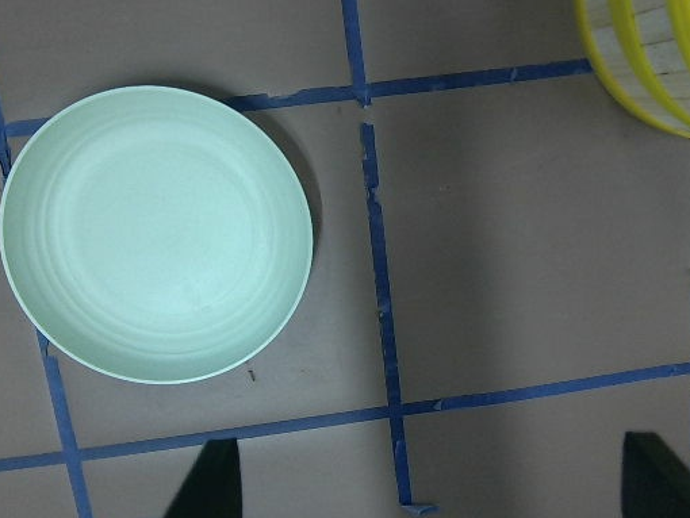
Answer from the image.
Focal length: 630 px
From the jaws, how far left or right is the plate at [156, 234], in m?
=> Left 0.168 m.
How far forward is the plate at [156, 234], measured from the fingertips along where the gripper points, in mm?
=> About 280 mm.
